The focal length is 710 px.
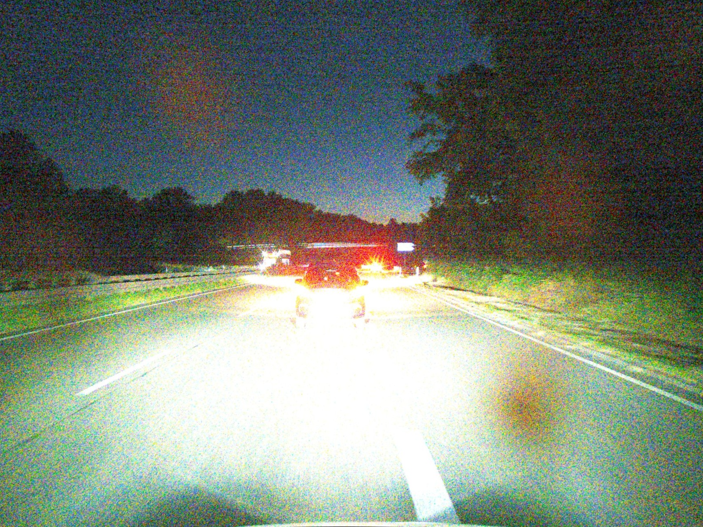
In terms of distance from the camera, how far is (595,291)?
2324cm

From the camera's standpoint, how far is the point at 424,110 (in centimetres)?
5234

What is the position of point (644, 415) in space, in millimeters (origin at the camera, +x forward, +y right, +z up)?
(7436, 3052, -1505)

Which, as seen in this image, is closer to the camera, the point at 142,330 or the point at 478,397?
the point at 478,397

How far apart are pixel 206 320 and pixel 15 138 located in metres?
59.2

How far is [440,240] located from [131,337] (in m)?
52.4

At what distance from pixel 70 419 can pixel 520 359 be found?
7.29 meters

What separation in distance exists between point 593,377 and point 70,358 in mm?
7876

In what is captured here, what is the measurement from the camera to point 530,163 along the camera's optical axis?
87.8ft

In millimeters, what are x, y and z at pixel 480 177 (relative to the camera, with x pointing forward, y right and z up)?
(37180, 6744, 4288)

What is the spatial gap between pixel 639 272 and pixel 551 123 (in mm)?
5760

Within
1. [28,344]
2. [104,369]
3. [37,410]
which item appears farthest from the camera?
[28,344]

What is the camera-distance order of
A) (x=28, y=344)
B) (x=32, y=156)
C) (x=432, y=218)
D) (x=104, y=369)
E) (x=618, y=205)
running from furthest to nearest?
(x=32, y=156) → (x=432, y=218) → (x=618, y=205) → (x=28, y=344) → (x=104, y=369)

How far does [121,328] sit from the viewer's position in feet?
53.2

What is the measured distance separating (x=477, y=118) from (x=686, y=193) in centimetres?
1972

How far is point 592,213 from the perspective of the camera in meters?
22.2

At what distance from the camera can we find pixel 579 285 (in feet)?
78.4

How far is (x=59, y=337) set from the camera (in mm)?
14064

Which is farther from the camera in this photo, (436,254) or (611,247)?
(436,254)

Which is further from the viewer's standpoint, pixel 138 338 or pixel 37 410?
pixel 138 338

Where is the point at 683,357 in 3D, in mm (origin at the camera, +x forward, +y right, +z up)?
(11546, 5356, -1443)

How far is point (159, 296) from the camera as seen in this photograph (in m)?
26.5

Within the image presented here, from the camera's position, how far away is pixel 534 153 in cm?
2624
